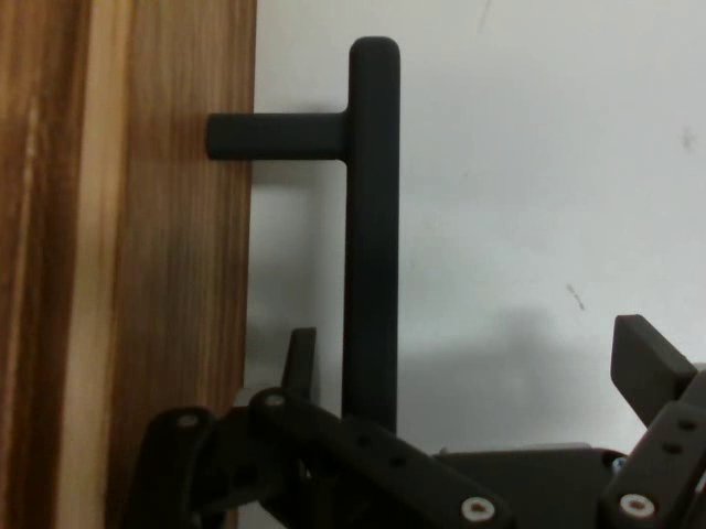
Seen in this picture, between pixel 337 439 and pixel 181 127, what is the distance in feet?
0.327

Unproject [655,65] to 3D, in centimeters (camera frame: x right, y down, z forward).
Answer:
(10.8, -7.1, 24.0)

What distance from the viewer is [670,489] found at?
0.096 metres

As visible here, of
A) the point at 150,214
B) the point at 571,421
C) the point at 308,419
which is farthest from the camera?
the point at 571,421

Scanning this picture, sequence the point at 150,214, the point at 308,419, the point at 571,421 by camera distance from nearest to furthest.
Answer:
the point at 308,419 < the point at 150,214 < the point at 571,421

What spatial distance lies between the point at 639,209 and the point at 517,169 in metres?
0.044

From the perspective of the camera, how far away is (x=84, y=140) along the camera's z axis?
136 millimetres

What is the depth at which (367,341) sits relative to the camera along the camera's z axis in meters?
0.187

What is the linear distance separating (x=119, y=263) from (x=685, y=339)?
18.5 centimetres

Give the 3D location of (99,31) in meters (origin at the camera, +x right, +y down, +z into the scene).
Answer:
(-0.053, -0.049, 0.141)

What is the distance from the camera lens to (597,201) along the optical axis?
0.237 metres

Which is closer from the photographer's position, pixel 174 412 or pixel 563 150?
pixel 174 412

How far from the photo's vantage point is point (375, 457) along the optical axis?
109 mm

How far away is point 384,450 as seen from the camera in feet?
0.364

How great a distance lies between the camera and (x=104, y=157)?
0.458 feet

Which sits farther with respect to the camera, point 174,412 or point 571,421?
point 571,421

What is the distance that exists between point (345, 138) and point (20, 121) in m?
0.089

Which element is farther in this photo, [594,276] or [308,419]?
[594,276]

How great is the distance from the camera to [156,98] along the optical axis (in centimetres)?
16.0

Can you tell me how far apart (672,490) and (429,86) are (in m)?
0.183

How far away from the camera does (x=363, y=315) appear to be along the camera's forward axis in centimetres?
18.7

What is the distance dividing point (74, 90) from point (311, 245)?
12.3 centimetres

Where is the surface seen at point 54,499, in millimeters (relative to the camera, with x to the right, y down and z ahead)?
(-56, 45, 127)
